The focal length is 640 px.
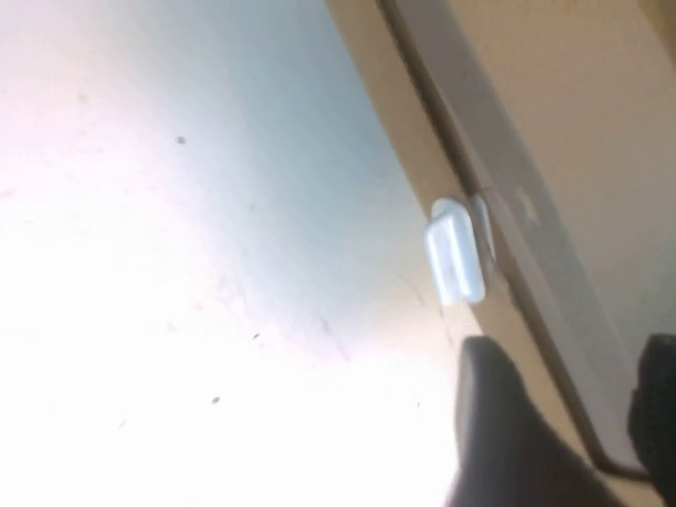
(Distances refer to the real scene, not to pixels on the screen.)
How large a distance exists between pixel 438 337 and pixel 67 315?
0.729 ft

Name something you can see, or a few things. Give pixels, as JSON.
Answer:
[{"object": "label", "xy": [456, 254]}]

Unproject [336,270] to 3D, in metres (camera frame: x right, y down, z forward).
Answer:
(0.004, 0.006, 0.362)

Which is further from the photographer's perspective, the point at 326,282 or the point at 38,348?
the point at 326,282

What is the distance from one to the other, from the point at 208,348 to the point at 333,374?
0.075 metres

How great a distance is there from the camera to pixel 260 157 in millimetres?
344

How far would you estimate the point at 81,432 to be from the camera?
271mm

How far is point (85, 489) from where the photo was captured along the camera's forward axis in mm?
267

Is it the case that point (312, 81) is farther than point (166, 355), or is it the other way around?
point (312, 81)

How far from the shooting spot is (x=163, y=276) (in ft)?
0.992

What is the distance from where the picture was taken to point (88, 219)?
11.27 inches

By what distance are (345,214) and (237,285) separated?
0.277ft

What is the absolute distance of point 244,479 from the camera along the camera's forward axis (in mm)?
309

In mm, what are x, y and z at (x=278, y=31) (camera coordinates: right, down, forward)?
(-29, -130, 363)

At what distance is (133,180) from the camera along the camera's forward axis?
0.987ft

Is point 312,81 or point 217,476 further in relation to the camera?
point 312,81

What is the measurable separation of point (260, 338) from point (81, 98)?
0.142m

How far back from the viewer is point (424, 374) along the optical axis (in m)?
0.389
